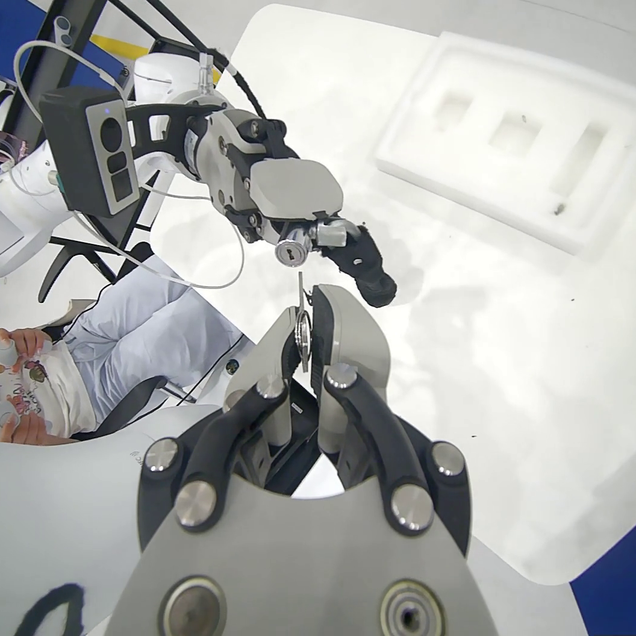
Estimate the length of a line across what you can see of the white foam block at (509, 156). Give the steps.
Real span ~ 21.7 cm
Edges: (485, 213), (552, 58)
Span in pixels = sqrt((552 - 485)**2 + (213 - 58)**2) = 169 px
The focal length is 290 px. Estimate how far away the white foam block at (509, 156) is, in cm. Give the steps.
Depth = focal length * real span / span in pixels = 290 * 21.7 / 169 = 37.2 cm
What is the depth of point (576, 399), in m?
0.349
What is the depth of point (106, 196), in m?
0.175
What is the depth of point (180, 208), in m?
0.649
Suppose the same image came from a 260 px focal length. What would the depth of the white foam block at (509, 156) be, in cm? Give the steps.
Depth = focal length * real span / span in pixels = 260 * 21.7 / 169 = 33.4 cm
